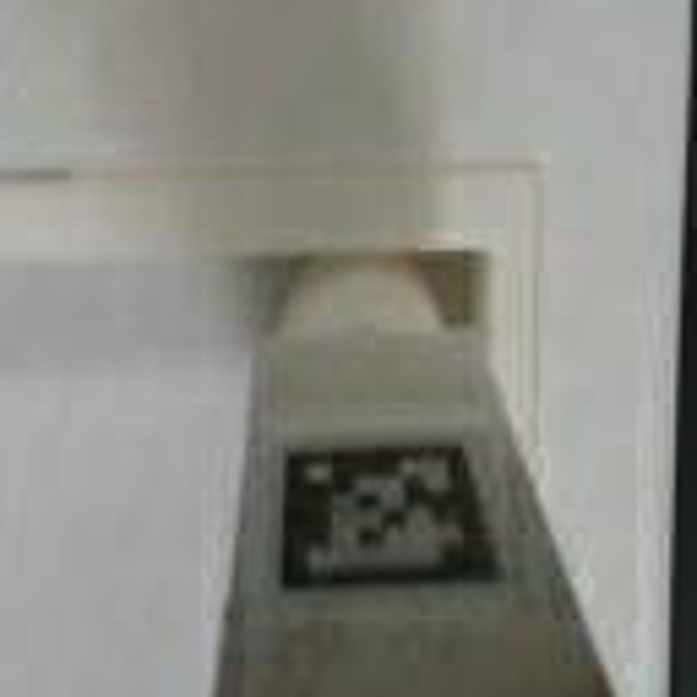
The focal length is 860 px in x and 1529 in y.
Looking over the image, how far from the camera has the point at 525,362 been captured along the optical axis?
127 millimetres

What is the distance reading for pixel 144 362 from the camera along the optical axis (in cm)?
15.4

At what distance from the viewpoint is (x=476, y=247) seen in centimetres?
12.5

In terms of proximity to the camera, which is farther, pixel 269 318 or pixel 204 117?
pixel 269 318

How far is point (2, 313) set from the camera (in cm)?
15.3

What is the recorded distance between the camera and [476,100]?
0.405 feet

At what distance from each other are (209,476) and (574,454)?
2.58 inches

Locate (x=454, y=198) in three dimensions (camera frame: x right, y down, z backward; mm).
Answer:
(15, -12, -124)

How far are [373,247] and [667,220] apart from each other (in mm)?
43

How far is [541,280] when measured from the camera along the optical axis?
126 mm

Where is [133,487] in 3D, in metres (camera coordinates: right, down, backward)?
(-0.039, 0.014, -0.157)

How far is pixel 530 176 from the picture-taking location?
0.407 feet

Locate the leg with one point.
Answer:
(400, 514)

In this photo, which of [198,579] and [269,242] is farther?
[198,579]

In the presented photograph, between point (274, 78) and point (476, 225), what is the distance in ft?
0.103

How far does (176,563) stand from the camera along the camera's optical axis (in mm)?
159
